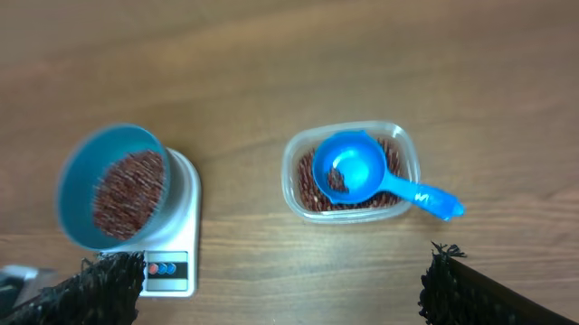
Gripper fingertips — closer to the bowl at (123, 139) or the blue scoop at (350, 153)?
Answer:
the blue scoop
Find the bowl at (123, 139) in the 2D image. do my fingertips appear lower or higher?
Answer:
lower
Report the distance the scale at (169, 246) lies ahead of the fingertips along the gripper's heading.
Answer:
0.261 metres
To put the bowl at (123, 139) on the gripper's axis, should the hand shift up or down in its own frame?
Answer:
down
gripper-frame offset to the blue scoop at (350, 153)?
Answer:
right 0.083 metres, down 0.082 metres and forward 0.291 metres
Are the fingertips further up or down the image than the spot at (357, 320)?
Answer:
up
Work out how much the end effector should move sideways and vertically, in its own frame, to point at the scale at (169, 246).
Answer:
left 0.172 metres and down 0.218 metres
